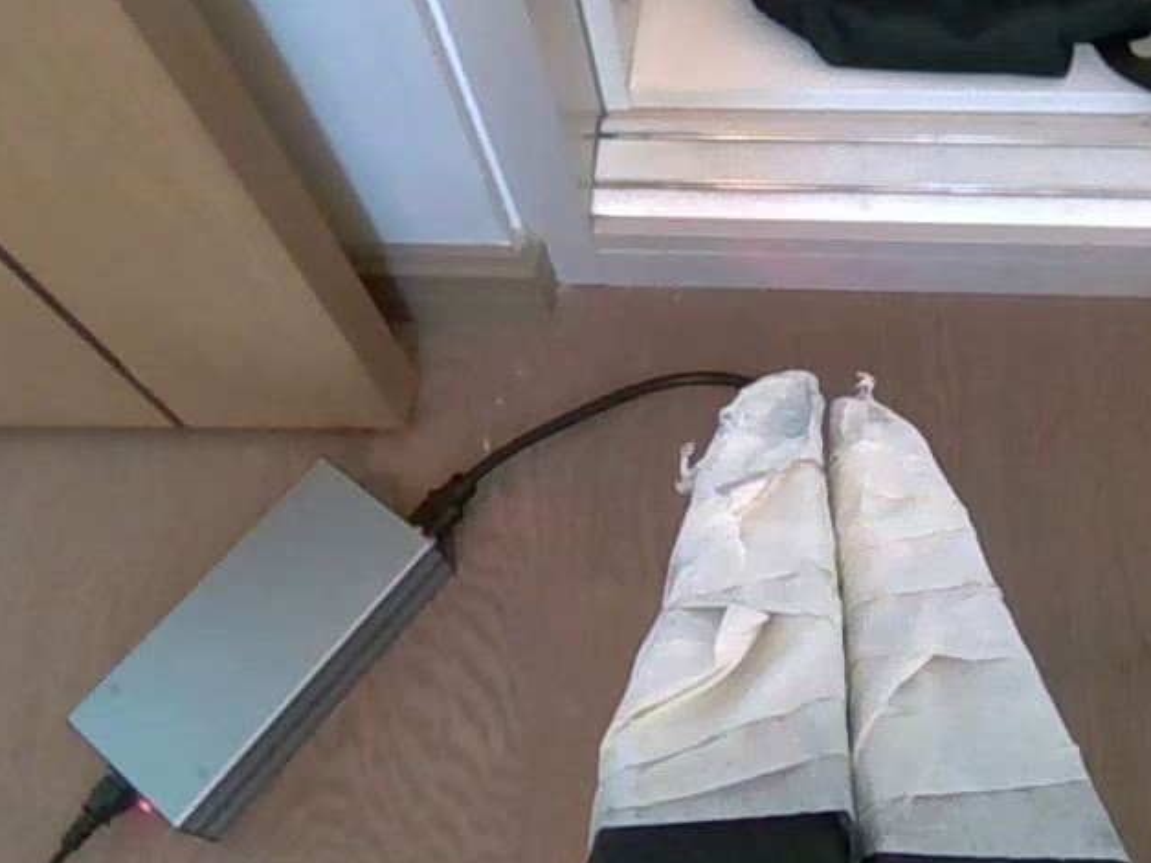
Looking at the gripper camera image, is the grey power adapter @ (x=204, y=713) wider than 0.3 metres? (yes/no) no
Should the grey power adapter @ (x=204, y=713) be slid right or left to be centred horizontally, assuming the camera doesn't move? right
